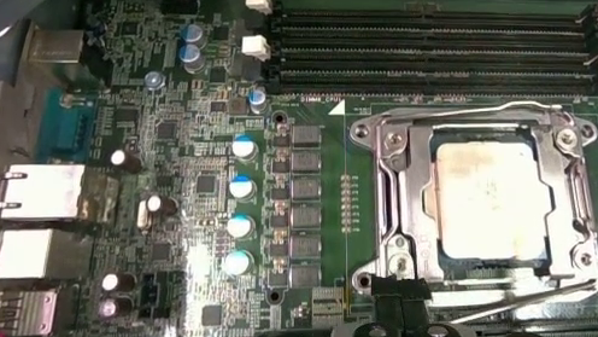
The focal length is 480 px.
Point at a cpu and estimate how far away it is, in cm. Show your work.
Position in the image: (490, 193)
Edges: (424, 201), (551, 201)
Apparent size = 551 - 424 = 127 px
Physical size ≈ 5.0 cm
Depth = focal length · physical size / apparent size = 480 · 5.0 / 127 = 18.9 cm
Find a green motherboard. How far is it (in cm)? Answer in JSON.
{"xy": [166, 123], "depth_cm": 18.8}
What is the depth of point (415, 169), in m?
0.18
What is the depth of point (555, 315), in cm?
17.7
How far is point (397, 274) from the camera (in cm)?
17.2
